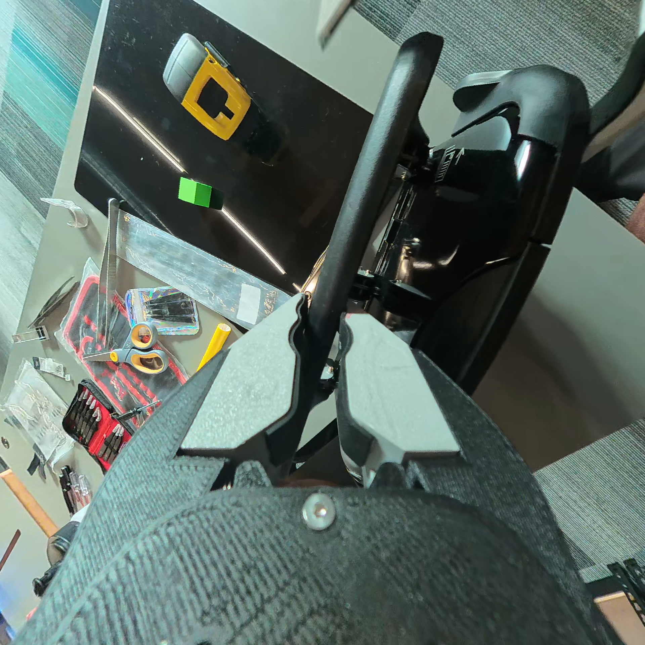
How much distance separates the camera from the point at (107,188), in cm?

40.4 cm

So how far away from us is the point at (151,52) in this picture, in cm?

33.0 cm

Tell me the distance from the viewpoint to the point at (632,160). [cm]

30.7 cm

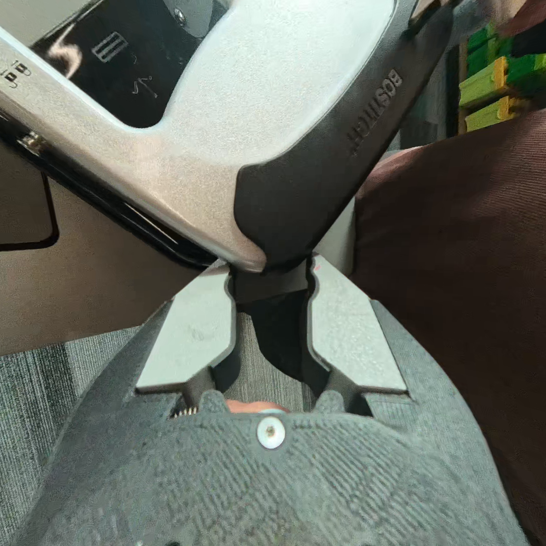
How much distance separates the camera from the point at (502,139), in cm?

14.6 cm

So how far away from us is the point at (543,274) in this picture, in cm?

11.8 cm

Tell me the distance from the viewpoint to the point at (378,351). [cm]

7.2 cm

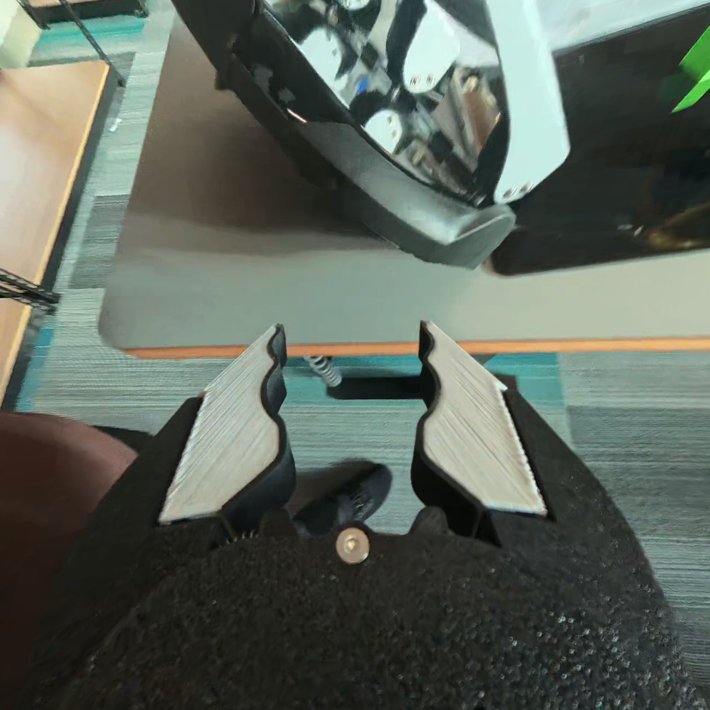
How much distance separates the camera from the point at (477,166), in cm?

13.7 cm

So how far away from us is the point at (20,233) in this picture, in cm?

120.1 cm

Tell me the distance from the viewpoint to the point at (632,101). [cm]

25.1 cm

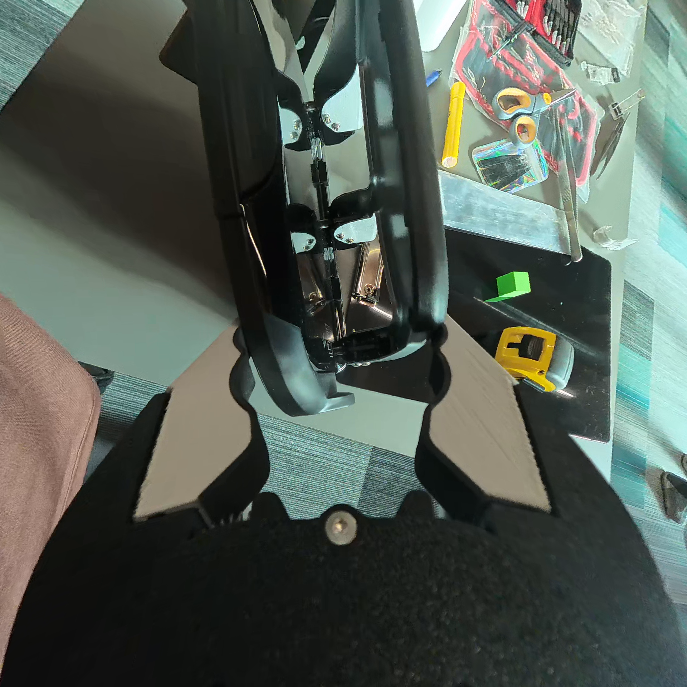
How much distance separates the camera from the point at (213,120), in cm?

10.4 cm

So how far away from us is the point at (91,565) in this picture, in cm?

5.0 cm

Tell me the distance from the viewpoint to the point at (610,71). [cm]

55.0 cm

